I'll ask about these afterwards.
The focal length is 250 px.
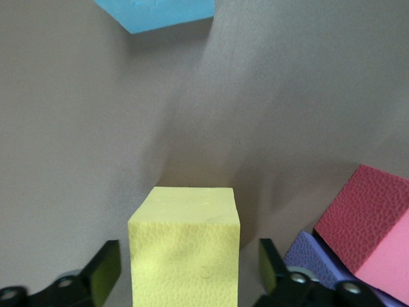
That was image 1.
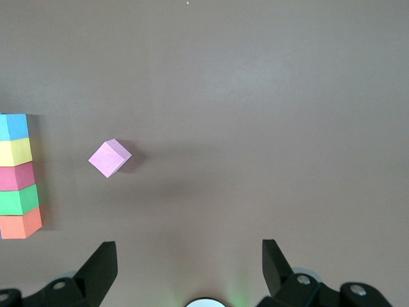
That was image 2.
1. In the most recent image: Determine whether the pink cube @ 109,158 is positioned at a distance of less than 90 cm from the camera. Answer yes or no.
yes
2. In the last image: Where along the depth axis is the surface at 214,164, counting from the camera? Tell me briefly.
Roughly 62.9 cm from the viewpoint.
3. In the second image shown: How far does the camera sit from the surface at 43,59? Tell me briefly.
Roughly 58.5 cm.
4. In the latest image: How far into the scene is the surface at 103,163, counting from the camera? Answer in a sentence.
The camera is 57.1 cm from the surface at 103,163.
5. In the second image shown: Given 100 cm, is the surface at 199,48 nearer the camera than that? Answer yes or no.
yes
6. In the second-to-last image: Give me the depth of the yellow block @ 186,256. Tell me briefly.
13.1 cm or so.
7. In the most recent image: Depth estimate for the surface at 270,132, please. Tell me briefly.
Depth: 61.2 cm.
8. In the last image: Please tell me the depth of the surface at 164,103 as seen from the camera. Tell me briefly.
Roughly 60.3 cm.
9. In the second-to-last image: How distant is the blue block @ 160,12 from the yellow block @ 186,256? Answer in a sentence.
My estimate is 14.1 cm.
